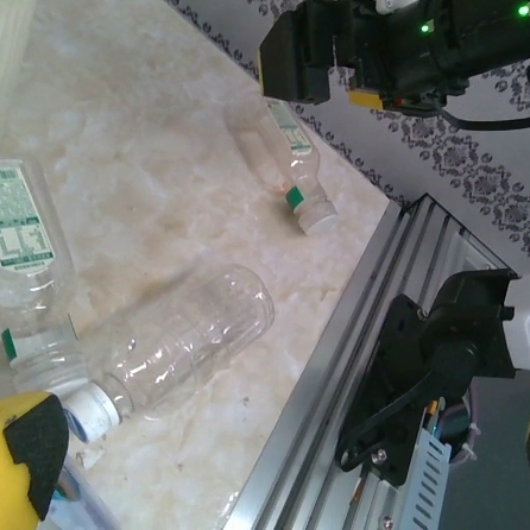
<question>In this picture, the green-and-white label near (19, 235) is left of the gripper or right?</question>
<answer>left</answer>
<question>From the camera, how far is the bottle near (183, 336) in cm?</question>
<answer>35.2 centimetres</answer>
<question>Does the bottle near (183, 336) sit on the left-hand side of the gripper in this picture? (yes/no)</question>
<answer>yes</answer>
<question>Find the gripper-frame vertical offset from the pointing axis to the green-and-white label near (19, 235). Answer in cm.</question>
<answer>down: 4.7 centimetres</answer>
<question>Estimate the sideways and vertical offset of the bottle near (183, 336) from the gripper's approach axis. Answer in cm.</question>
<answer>left: 8.5 centimetres, down: 14.2 centimetres</answer>
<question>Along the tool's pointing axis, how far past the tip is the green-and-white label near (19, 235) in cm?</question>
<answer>19.1 centimetres</answer>
